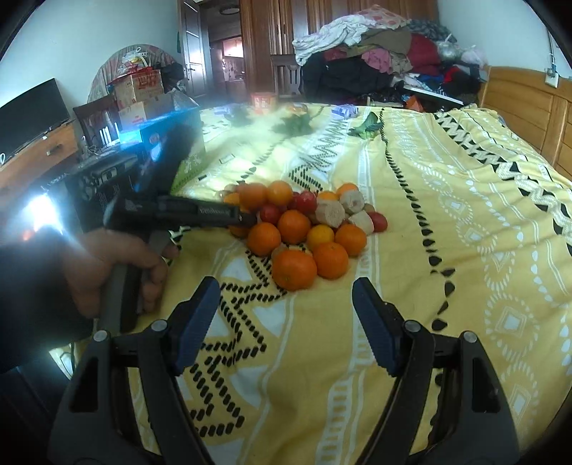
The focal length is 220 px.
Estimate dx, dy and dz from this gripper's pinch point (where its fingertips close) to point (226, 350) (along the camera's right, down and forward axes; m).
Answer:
(-0.046, 0.063, 0.026)

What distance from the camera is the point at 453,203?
0.309 m

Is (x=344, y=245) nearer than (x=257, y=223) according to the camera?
Yes

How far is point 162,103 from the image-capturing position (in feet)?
5.073

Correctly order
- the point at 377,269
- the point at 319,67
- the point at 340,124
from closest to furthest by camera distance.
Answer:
the point at 377,269
the point at 340,124
the point at 319,67

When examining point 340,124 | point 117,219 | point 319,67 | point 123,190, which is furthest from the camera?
point 319,67

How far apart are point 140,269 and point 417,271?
0.287 meters

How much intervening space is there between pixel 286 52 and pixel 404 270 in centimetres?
216.2

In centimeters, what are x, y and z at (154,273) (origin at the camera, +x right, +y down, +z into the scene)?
(-12.1, 4.3, 18.1)

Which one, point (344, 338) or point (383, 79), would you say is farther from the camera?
point (383, 79)

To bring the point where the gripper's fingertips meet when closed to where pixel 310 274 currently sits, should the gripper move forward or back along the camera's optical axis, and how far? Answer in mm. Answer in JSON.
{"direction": "forward", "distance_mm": 85}

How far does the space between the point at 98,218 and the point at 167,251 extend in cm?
16.8

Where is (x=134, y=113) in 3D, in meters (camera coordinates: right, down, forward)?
(-1.213, -0.939, 1.334)

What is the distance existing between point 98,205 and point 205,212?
0.210 m

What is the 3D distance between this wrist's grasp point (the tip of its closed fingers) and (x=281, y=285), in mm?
93

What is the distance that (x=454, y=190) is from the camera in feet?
1.141

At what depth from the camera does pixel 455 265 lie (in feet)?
0.644

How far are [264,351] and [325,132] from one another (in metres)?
0.718

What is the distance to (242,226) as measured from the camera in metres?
0.262

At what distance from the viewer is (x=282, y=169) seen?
0.446m

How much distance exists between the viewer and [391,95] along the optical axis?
45.23 inches

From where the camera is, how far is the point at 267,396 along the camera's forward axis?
121 mm

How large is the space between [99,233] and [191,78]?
8.423ft

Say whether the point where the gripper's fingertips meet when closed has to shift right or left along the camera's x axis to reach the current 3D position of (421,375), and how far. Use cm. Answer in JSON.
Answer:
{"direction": "right", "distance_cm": 4.2}

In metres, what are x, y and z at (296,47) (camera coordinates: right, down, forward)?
(0.110, -1.326, 1.222)

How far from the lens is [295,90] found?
5.744ft
